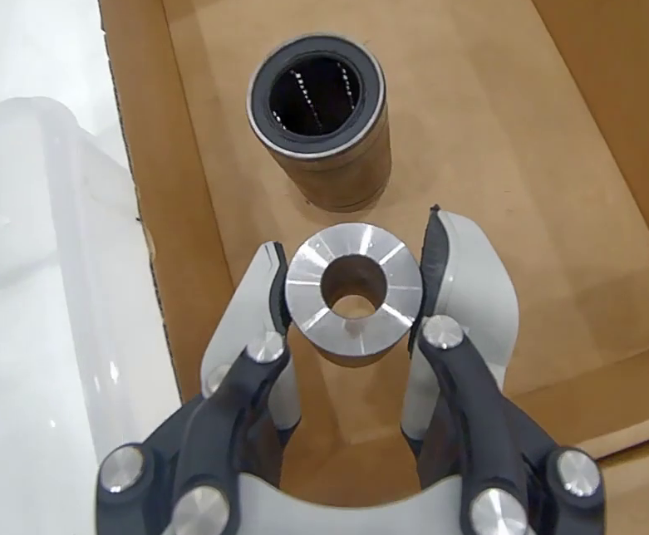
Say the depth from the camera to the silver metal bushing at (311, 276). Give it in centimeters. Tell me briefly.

11.0 centimeters from the camera.

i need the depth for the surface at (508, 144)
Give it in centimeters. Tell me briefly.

I'd say 18.7 centimeters.

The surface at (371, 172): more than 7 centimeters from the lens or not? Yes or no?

Yes.

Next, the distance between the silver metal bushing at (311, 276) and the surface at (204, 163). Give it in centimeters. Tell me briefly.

It comes to 14.0 centimeters.

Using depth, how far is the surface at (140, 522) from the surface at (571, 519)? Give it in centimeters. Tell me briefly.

Somewhere around 7.0 centimeters.

